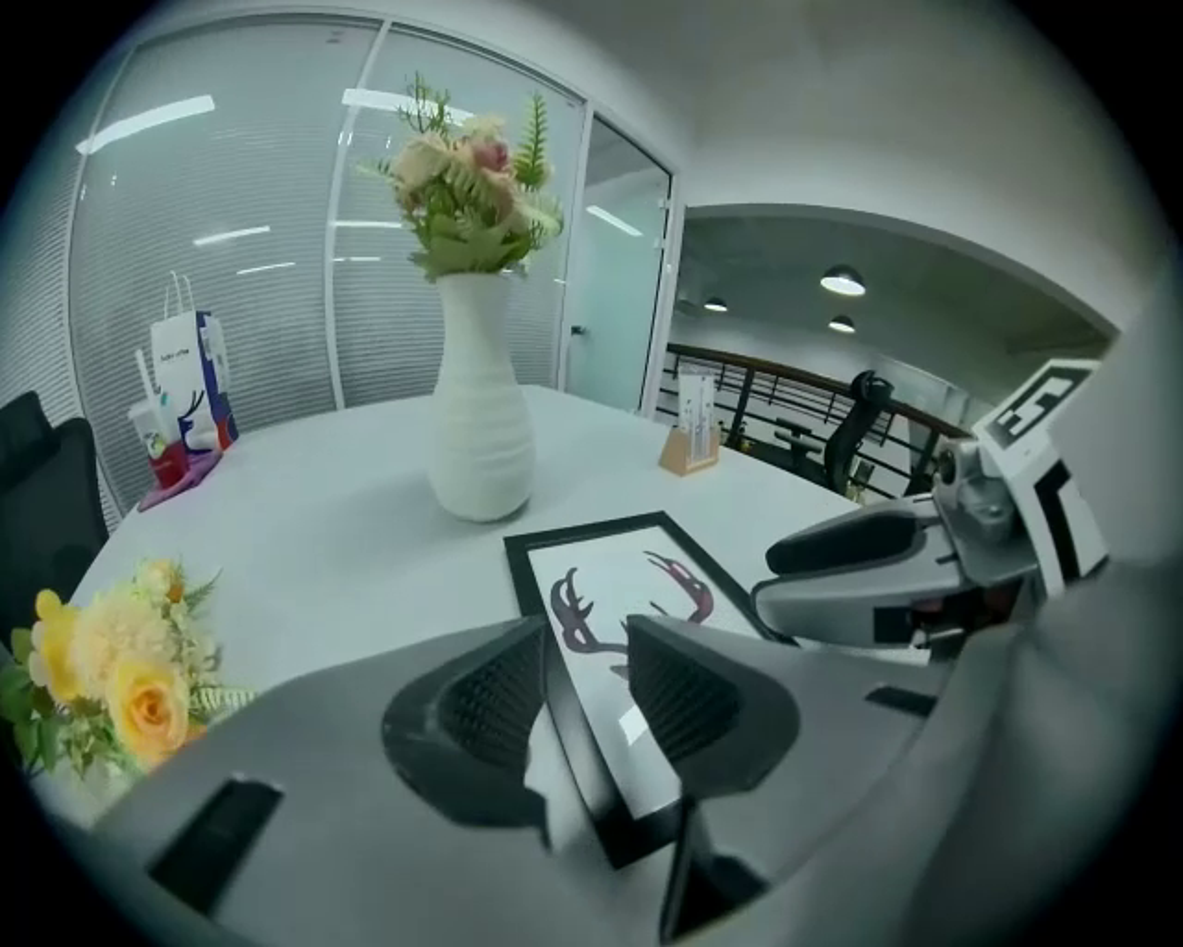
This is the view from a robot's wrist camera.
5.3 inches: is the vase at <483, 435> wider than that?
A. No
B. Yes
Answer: A
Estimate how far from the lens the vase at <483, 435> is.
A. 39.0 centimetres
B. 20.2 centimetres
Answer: B
